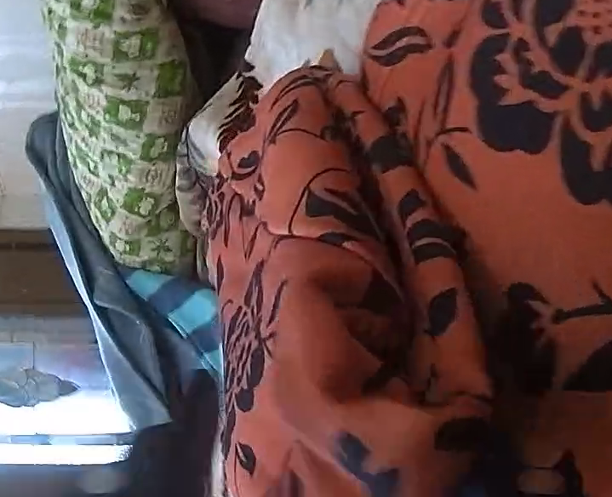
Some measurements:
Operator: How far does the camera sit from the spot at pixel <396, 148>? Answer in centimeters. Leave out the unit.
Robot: 16.7
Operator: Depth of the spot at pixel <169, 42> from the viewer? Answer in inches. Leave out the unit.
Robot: 18.4
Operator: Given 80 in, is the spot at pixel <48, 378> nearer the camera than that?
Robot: yes
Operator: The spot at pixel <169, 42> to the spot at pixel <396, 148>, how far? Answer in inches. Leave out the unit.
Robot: 15.0
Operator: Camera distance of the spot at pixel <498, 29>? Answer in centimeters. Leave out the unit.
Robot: 11.9
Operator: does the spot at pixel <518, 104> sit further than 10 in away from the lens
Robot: no
